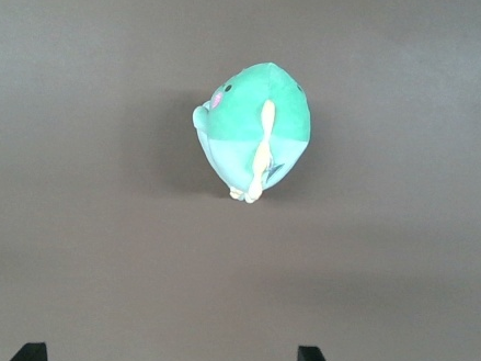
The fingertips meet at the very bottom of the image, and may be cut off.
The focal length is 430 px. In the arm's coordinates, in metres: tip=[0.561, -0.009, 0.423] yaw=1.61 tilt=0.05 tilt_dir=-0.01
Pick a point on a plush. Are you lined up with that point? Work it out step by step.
Plush: pixel (253, 123)
Spot straight below the gripper: (194, 194)
Gap right in the picture ≈ 0.059 m
Gap up in the picture ≈ 0.092 m
Picture right, in the arm's axes = (cos(yaw), sin(yaw)) = (cos(1.61), sin(1.61)) = (-0.039, 0.999)
Picture up, in the arm's axes = (-sin(yaw), cos(yaw)) = (-0.999, -0.039)
Move = gap right * picture right + gap up * picture up = 0.059 * (-0.039, 0.999) + 0.092 * (-0.999, -0.039) = (-0.094, 0.055) m
Target = tip + move = (0.561, -0.009) + (-0.094, 0.055) = (0.467, 0.046) m
Distance to move = sqrt((-0.094)^2 + 0.055^2) = 0.109 m
Lined up (within 0.02 m)? 0.109 >= 0.02, so no
